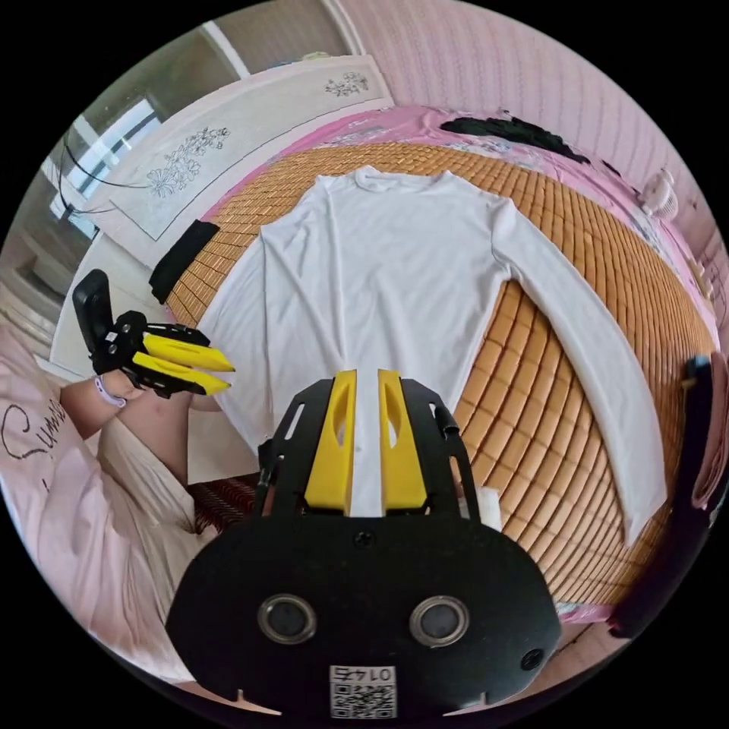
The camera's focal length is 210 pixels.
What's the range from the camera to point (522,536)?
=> 15.4 centimetres
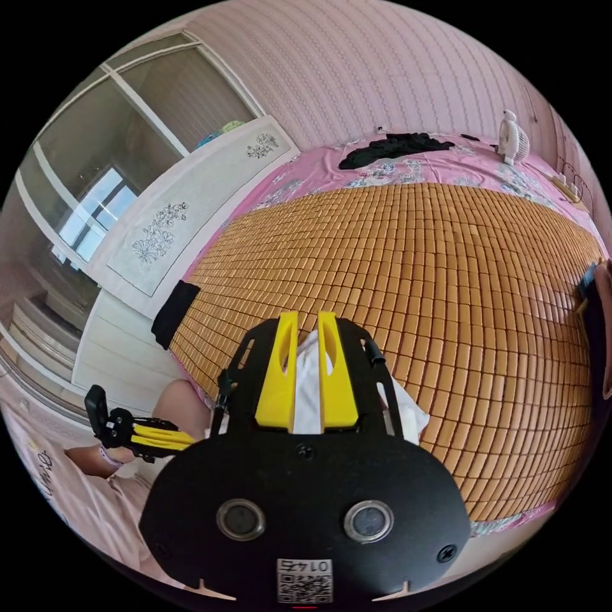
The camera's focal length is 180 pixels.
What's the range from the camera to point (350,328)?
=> 9.9 centimetres
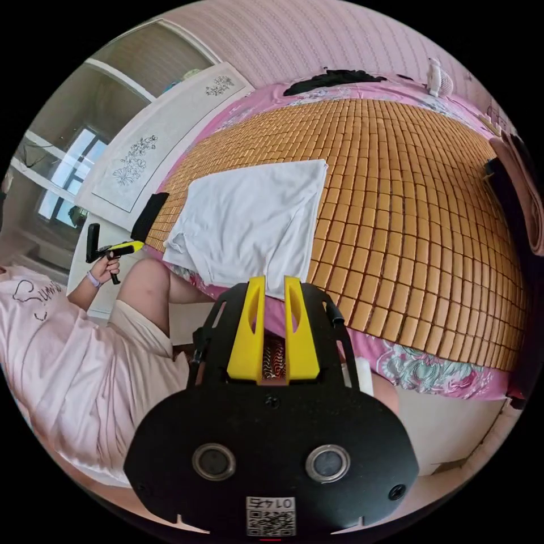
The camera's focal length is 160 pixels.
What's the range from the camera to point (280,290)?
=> 26.6 centimetres
